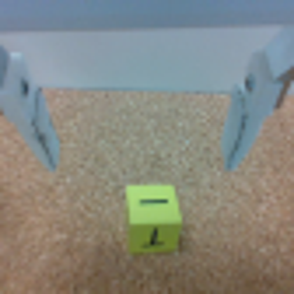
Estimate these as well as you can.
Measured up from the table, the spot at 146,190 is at 1.4 inches.
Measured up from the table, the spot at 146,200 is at 1.3 inches.
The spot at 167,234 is 0.8 inches above the table.
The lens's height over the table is 9.2 inches.
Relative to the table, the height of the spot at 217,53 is 1.5 inches.
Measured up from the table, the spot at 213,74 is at 0.7 inches.
